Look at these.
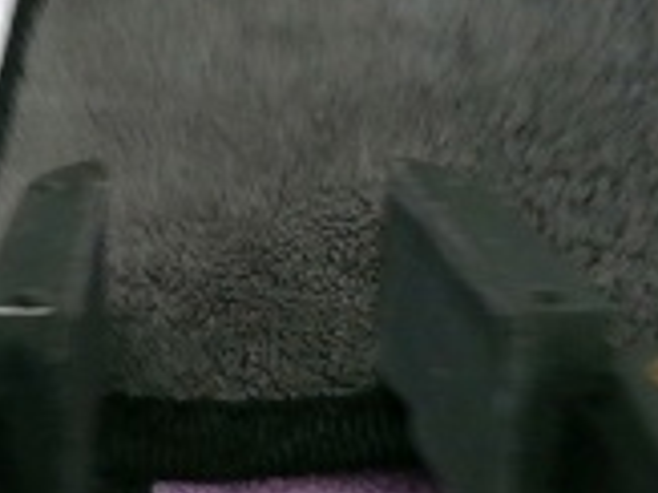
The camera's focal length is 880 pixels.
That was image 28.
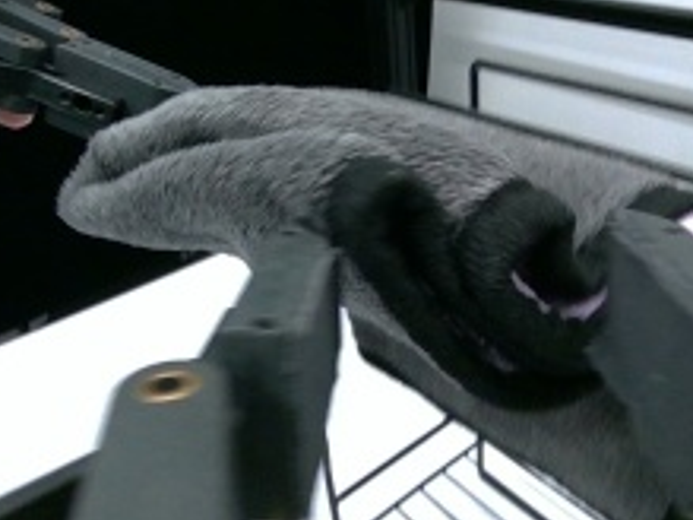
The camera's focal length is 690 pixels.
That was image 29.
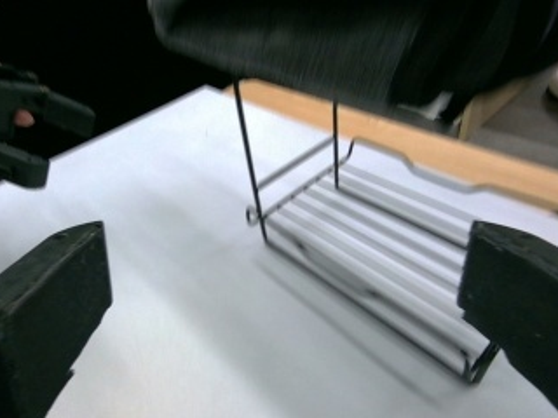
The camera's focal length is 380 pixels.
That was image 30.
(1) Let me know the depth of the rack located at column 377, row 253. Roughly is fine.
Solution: 342mm
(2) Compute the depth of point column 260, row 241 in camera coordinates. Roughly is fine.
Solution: 368mm
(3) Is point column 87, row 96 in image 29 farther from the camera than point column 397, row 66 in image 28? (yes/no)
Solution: Yes
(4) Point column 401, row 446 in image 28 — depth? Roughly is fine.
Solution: 94mm
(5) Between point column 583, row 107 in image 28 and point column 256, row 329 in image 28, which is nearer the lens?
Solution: Point column 256, row 329 in image 28
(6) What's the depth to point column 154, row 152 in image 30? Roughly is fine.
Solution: 525mm
